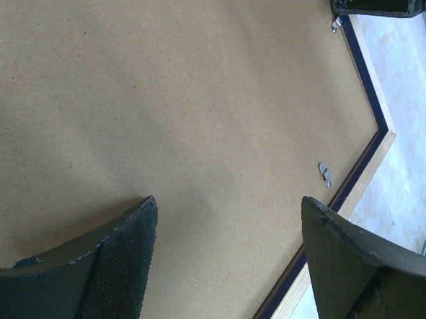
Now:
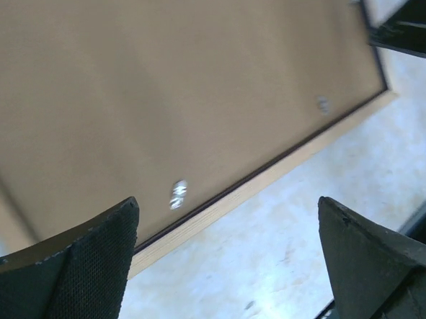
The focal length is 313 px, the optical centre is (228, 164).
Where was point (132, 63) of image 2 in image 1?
[22, 205]
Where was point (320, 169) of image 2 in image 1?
hidden
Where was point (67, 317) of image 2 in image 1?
on the gripper
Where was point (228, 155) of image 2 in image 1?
[219, 296]
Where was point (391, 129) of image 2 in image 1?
[388, 171]
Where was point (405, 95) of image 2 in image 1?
[397, 130]
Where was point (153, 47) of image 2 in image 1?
[62, 159]
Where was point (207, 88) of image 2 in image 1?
[172, 202]
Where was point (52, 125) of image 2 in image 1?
out of view
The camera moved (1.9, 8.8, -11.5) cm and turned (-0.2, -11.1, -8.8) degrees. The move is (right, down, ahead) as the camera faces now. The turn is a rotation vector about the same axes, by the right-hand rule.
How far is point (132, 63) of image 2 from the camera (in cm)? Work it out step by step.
In image 1: (22, 205)
Lens distortion: small
With the camera's turn undone = (22, 205) rotated by (0.2, 11.1, 8.8) degrees = (97, 175)
Shift in y = 175 - 63 = 112 px
Pixels from centre = 175 - 164 = 11 px
Depth = (focal length · move down - pixels from centre · move ahead) / shift = (313 · 8.8 - 11 · (-11.5)) / 112 = (2754.4 - (-126.5)) / 112 = 2880.9 / 112 = 25.7 cm
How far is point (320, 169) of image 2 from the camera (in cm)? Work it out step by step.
In image 1: hidden, so can't triangulate
Estimated depth ≈ 36.1 cm
